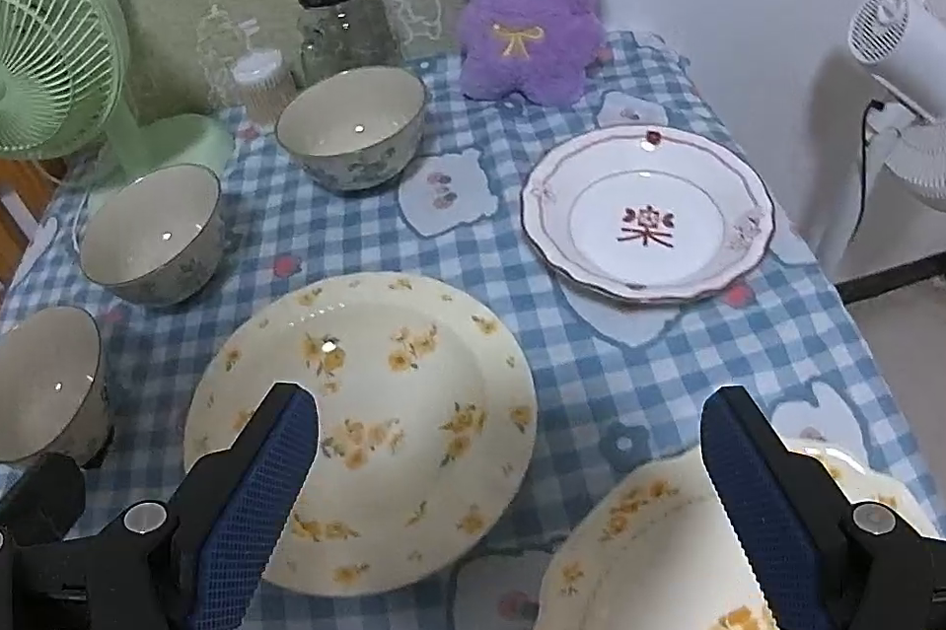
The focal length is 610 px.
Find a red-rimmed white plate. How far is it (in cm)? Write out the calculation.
Location: (646, 213)
Edges: (522, 213), (775, 213)
Size in the image = 775 - 522 = 253 px
Actual size ≈ 17.8 cm
Distance = focal length · actual size / size in the image = 610 · 17.8 / 253 = 42.9 cm
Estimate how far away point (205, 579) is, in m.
0.063
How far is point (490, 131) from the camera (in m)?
0.529
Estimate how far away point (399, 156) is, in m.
0.457
